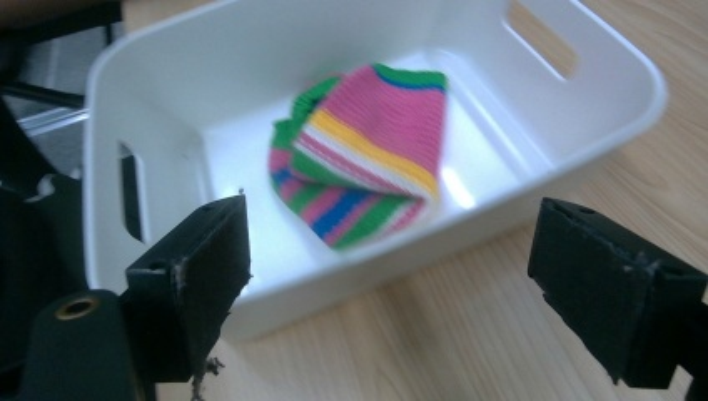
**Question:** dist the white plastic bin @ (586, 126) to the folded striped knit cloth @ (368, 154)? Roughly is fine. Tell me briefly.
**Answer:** Approximately 143 millimeters.

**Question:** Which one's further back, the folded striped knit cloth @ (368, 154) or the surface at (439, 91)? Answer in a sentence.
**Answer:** The surface at (439, 91) is more distant.

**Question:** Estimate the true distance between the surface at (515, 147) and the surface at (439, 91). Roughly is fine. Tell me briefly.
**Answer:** Looks like 72 millimeters.

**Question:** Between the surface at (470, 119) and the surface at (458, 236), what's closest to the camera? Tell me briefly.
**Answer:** The surface at (458, 236), by the look of it.

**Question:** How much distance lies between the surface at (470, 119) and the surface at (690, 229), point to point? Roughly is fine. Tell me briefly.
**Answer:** approx 158 millimeters

